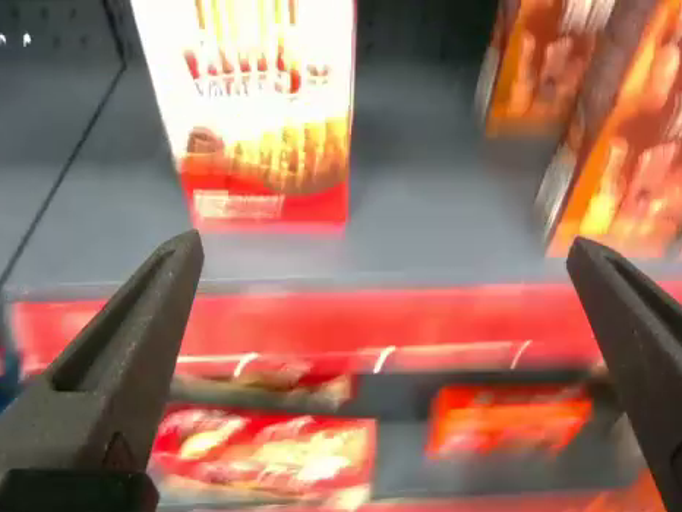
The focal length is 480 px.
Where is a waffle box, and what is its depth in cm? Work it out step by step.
Location: (248, 57)
Opposite edges: (161, 113), (350, 113)
Size in pixels = 350 - 161 = 189 px
True size ≈ 10.8 cm
Distance from the camera = focal length · true size / size in pixels = 480 · 10.8 / 189 = 27.4 cm
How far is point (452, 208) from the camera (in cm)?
35.0
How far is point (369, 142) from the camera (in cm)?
39.9
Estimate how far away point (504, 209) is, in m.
0.351
